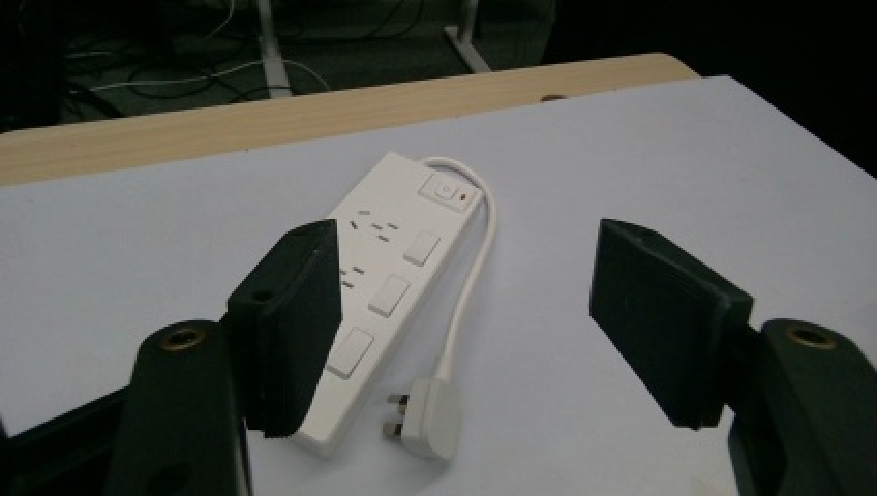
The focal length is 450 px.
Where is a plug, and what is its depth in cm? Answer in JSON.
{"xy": [427, 430], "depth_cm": 22.0}
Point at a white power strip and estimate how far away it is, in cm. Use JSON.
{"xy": [404, 215], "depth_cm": 32.1}
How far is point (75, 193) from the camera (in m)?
0.331
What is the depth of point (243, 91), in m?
1.567
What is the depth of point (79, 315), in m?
0.272
